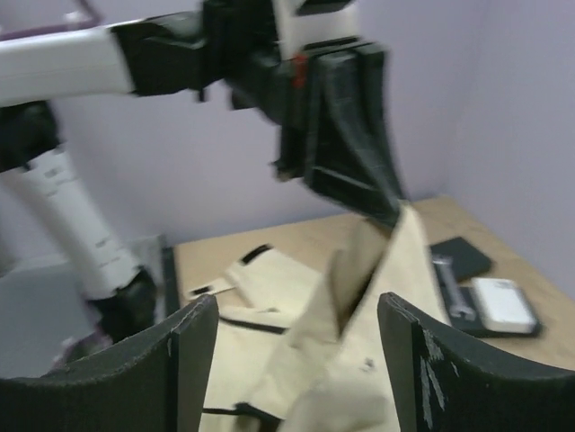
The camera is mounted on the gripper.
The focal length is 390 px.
the spot at (464, 261) z-depth (cm): 75
the spot at (12, 80) depth estimate (cm): 38
the spot at (419, 211) observed depth (cm): 94
camera range to the spot at (478, 290) (cm): 67
front-most of the spot at (129, 69), the spot at (206, 180): spot at (129, 69)
depth at the spot at (526, 371) (cm): 6
